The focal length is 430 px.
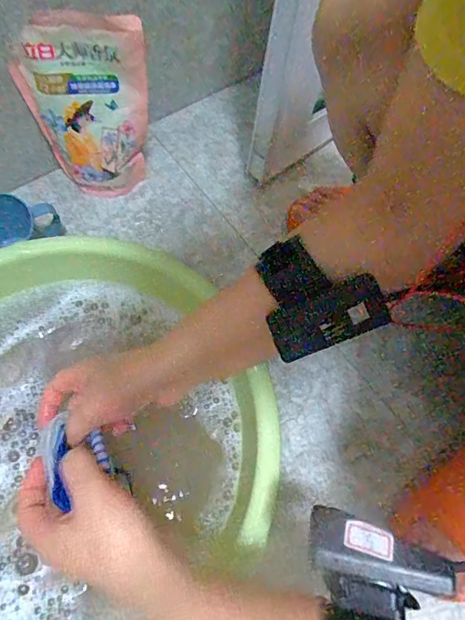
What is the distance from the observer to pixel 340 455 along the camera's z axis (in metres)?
0.48

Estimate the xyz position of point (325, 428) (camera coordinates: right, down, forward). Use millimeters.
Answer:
(102, 131, 489)

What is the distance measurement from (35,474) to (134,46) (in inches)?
16.09

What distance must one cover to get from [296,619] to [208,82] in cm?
64.3

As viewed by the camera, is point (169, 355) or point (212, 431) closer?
point (169, 355)

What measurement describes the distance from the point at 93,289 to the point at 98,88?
0.22 meters

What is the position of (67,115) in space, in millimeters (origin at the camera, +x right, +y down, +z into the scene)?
(-187, -221, 467)

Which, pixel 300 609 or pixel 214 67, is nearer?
pixel 300 609

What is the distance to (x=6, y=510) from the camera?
13.93 inches

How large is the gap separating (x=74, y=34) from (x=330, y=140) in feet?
1.17

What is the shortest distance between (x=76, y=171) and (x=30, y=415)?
1.023 feet

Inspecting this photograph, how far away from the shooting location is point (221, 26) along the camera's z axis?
556mm

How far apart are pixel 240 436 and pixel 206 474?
4.5cm

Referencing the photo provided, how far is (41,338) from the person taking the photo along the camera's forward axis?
41.4cm

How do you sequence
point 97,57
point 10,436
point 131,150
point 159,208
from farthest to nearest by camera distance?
point 159,208 → point 131,150 → point 97,57 → point 10,436

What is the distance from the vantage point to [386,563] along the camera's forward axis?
0.23 m

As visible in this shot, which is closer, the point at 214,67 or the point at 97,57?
the point at 97,57

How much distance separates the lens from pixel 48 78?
1.420 ft

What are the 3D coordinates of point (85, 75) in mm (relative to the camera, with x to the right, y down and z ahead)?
(-157, -250, 438)

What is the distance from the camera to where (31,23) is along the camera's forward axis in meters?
0.38

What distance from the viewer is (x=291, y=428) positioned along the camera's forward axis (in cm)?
48.6

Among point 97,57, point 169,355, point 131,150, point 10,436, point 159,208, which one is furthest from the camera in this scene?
point 159,208

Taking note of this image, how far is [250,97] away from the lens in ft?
2.13
